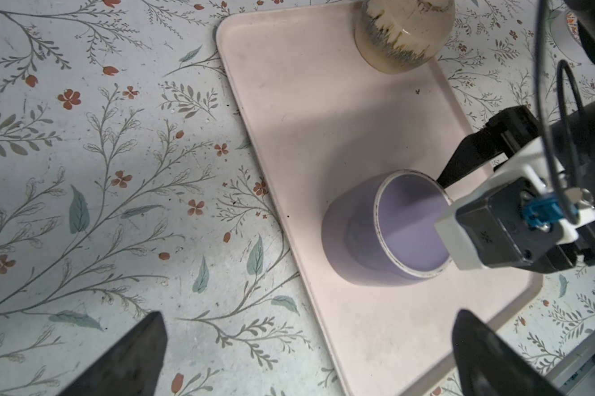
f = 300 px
Q: distance gripper fingertips→the beige cup at (404, 22) in m?
A: 0.29
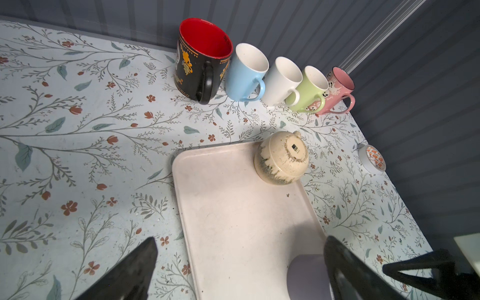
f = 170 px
Q: distance gripper fingertips→the mug at (306, 275) in m?
A: 0.23
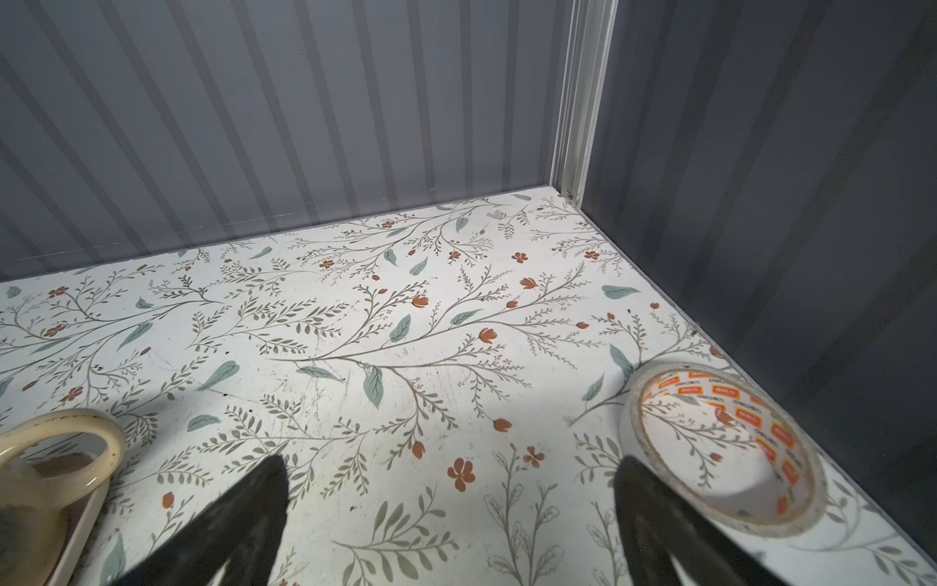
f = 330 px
Q: distance gripper fingertips→the tape roll at (782, 440) in m?
A: 0.20
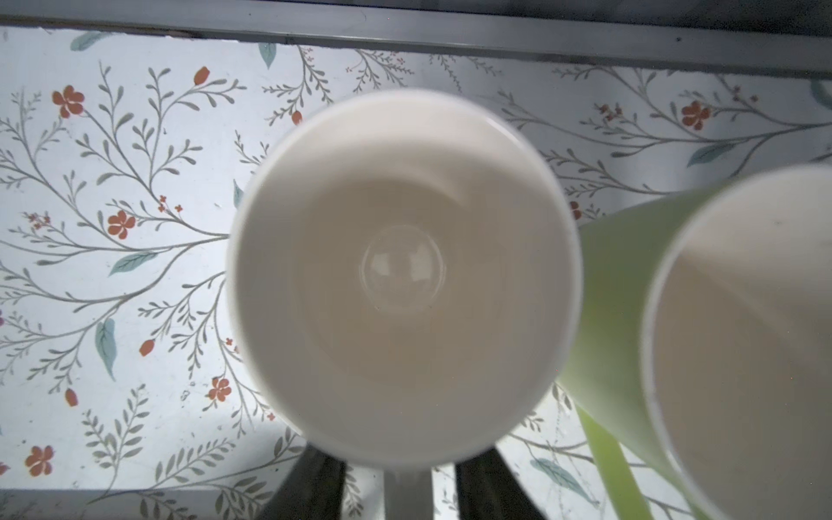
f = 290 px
Q: distance gripper fingertips→the light green mug at (621, 293) in m?
A: 0.07
